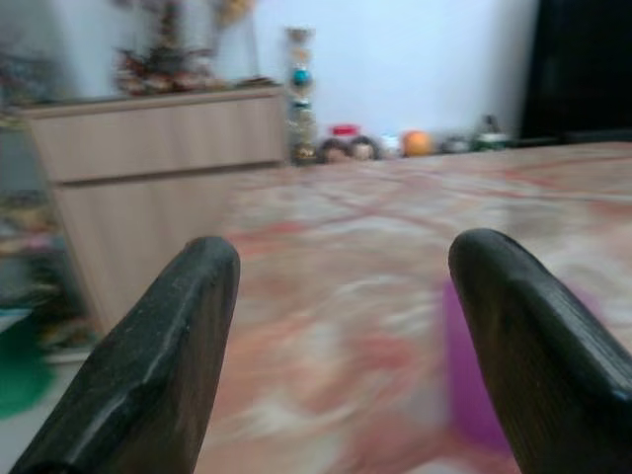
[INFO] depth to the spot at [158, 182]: 95.4 cm.
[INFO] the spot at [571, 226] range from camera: 48.2 cm.
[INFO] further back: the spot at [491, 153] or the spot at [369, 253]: The spot at [491, 153].
